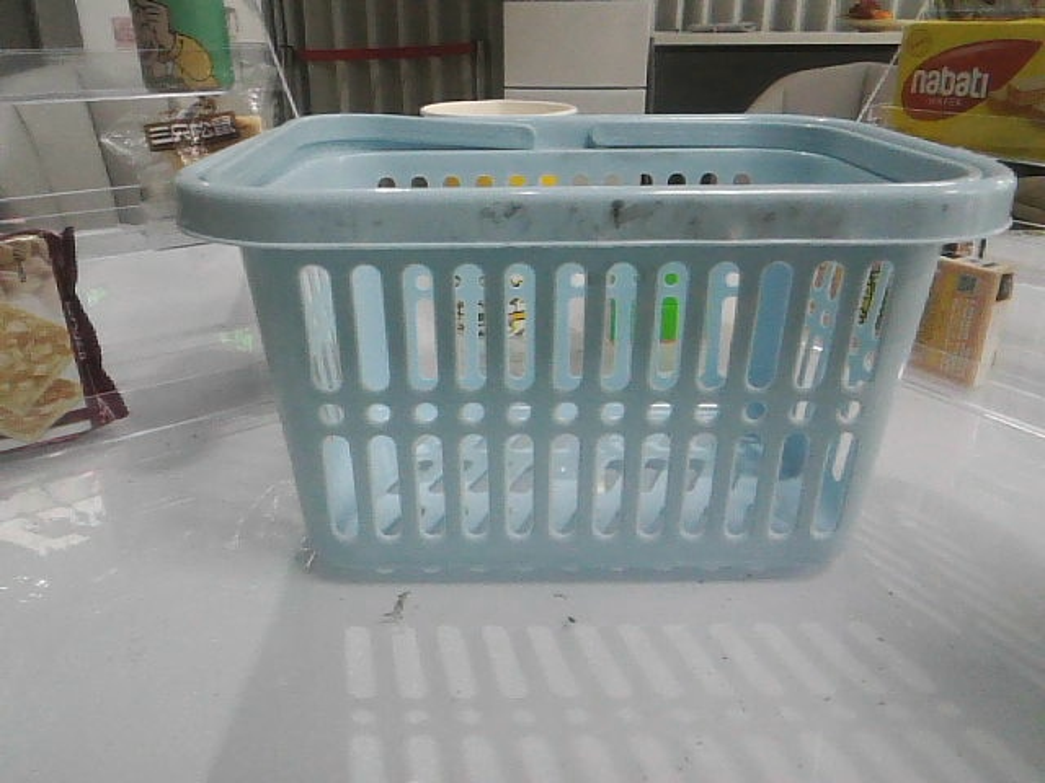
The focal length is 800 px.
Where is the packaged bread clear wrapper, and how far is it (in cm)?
(147, 141), 54.9 cm
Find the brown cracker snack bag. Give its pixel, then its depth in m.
(56, 387), 0.474 m
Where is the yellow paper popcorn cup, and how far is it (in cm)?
(480, 106), 68.0 cm
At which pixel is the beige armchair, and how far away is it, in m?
(856, 90), 1.629 m
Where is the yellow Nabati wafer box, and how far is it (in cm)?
(980, 84), 58.3 cm
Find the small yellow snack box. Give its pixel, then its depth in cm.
(949, 338), 54.3 cm
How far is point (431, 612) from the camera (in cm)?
35.2
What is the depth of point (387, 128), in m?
0.47
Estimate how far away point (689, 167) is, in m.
0.47
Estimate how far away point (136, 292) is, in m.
0.77
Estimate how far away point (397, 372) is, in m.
0.32
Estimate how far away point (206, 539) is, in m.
0.40
